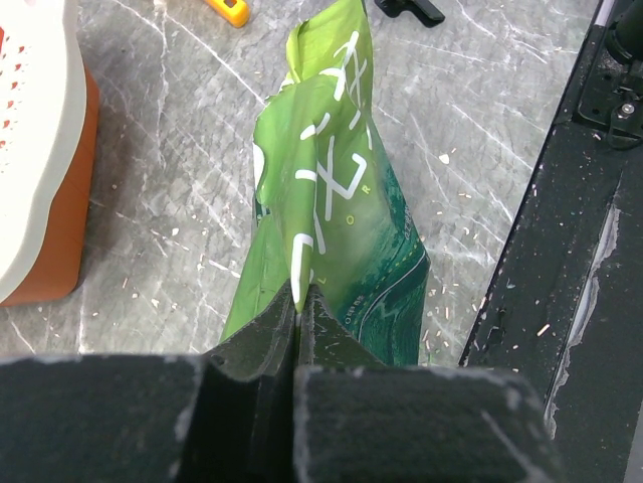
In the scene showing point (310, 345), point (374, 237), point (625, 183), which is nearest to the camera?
point (310, 345)

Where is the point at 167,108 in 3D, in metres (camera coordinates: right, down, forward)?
(-0.151, -0.134, 0.386)

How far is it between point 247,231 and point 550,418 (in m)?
0.265

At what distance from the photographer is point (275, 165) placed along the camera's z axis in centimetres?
15.3

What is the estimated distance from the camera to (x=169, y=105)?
387 mm

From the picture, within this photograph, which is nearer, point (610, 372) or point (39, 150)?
point (39, 150)

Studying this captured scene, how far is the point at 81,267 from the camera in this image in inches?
13.26

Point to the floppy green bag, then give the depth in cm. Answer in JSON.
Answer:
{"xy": [332, 221], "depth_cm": 15.4}

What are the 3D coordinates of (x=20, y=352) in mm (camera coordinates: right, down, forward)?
(-243, 88, 316)

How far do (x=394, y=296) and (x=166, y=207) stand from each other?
24.0cm

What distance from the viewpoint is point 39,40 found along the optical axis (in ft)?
0.910

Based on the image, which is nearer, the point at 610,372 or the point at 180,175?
the point at 610,372

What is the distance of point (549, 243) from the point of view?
0.311 meters

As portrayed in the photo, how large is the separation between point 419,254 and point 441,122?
20.8 cm

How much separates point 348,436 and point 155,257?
0.336 m

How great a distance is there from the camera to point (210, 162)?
361 mm

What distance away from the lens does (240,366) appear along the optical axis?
0.073 m

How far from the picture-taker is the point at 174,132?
376 mm
